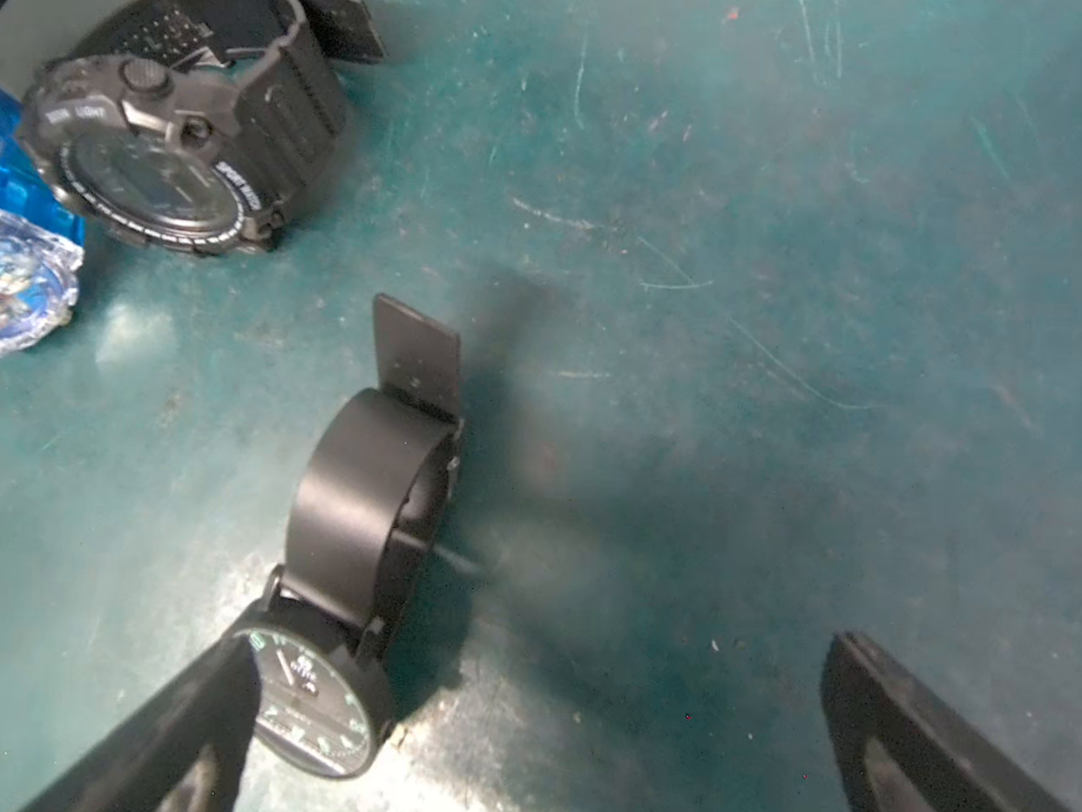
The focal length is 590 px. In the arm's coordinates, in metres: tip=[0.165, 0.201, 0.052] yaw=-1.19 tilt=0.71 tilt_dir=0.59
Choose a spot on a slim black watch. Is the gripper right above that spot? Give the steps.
Slim black watch: pixel (367, 517)
Spot straight below the gripper: (570, 613)
Offset right in the picture ≈ -0.035 m
Offset up in the picture ≈ 0.021 m
Picture right, in the arm's axes = (cos(yaw), sin(yaw)) = (cos(-1.19), sin(-1.19)) = (0.372, -0.928)
Picture up, in the arm's axes = (-sin(yaw), cos(yaw)) = (0.928, 0.372)
Move = offset right · picture right + offset up · picture up = -0.035 · (0.372, -0.928) + 0.021 · (0.928, 0.372) = (0.006, 0.040) m
New position = tip + move = (0.165, 0.201) + (0.006, 0.040) = (0.171, 0.241) m
Length of the move = √(0.006² + 0.040²) = 0.040 m
Lined up (within 0.02 m)? 0.040 ≥ 0.02, so no
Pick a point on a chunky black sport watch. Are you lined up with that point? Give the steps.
Chunky black sport watch: pixel (186, 137)
Spot straight below the gripper: (570, 613)
Offset right in the picture ≈ -0.076 m
Offset up in the picture ≈ 0.094 m
Picture right, in the arm's axes = (cos(yaw), sin(yaw)) = (cos(-1.19), sin(-1.19)) = (0.372, -0.928)
Picture up, in the arm's axes = (-sin(yaw), cos(yaw)) = (0.928, 0.372)
Move = offset right · picture right + offset up · picture up = -0.076 · (0.372, -0.928) + 0.094 · (0.928, 0.372) = (0.059, 0.105) m
New position = tip + move = (0.165, 0.201) + (0.059, 0.105) = (0.224, 0.306) m
Length of the move = √(0.059² + 0.105²) = 0.120 m
Lined up (within 0.02 m)? 0.120 ≥ 0.02, so no
